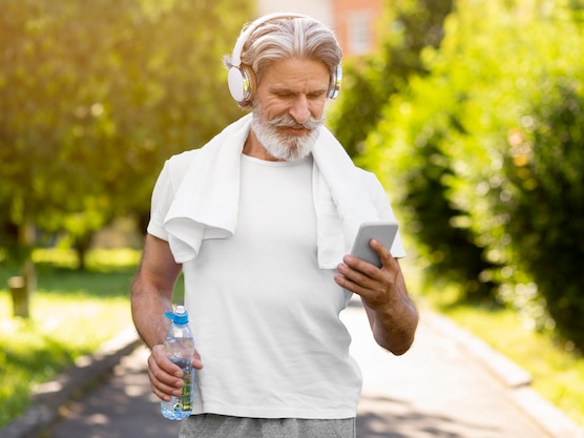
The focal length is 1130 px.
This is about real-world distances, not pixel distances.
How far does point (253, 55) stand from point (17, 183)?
9972 mm

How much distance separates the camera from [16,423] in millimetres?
8057

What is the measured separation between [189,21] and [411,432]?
40.2 ft

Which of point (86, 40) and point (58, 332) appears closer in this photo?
point (86, 40)

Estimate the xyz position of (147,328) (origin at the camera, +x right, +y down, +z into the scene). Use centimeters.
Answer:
(-43, 32, 334)

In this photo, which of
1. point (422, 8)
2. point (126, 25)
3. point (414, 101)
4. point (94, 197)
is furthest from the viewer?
point (422, 8)

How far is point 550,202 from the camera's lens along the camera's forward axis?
37.3 ft

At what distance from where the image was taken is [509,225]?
12.0 meters

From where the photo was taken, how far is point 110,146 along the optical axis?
14.9 metres

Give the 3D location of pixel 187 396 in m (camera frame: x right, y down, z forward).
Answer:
(-0.29, 0.49, 3.15)

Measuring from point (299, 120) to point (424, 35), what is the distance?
3732cm

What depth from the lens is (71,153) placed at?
12.9 metres

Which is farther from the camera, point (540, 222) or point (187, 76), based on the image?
point (187, 76)

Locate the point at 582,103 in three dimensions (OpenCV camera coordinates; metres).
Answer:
(2.75, -1.09, 10.74)

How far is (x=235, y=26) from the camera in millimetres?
21786

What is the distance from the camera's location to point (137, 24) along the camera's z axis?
14.9 meters

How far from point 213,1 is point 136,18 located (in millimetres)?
6011

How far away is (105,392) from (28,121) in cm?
294

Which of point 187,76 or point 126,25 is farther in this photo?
point 187,76

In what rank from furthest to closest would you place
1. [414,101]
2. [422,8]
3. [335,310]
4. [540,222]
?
[422,8]
[414,101]
[540,222]
[335,310]

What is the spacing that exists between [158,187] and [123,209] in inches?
1167

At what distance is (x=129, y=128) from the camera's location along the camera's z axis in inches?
556

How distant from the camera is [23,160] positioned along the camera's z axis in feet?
39.3
